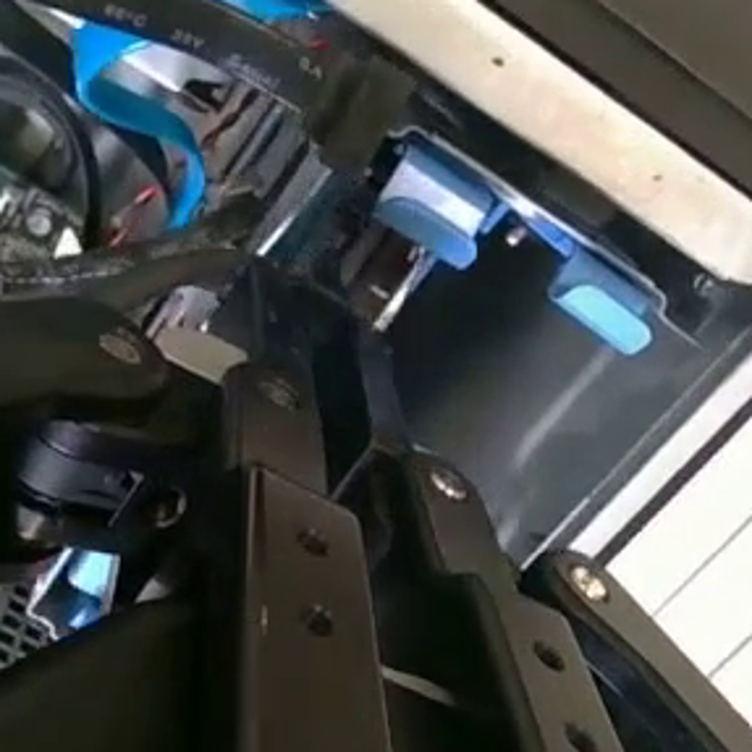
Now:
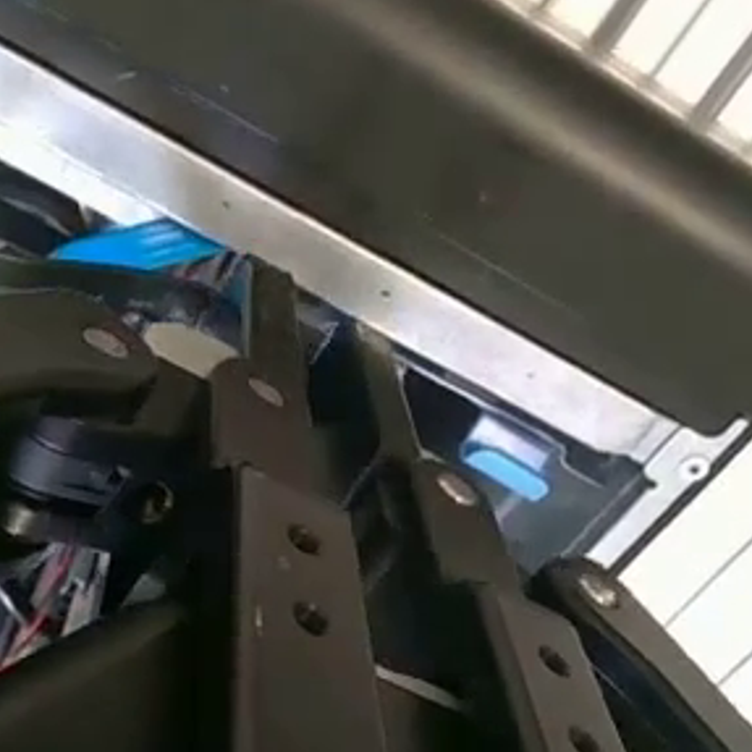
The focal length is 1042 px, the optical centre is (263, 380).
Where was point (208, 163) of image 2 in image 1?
out of view
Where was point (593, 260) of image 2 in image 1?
[742, 31]
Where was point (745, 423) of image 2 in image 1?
out of view
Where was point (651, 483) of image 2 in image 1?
out of view
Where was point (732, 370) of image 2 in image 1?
out of view
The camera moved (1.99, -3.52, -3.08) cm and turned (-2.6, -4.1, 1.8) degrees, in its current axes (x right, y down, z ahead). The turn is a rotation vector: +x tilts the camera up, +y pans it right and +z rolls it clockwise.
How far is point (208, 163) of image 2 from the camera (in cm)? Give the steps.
Same point in image 1: out of view, so can't triangulate
Depth by eye: about 15.5 cm
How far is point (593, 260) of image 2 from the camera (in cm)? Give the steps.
Same point in image 1: (742, 31)
Lens distortion: small
Corrected for the turn = (742, 31) rotated by (2.6, 4.1, -1.8) degrees = (832, -53)
Parallax in y = -53 - 260 = -313 px
Pixels from centre = -53 - 380 = -433 px
Depth = (focal length * move down - pixels from centre * move ahead) / parallax = (1042 * (-3.52) - (-433) * (-3.08)) / (-313) = (-3667.84 - 1333.64) / (-313) = -5001.48 / (-313) = 16.0 cm
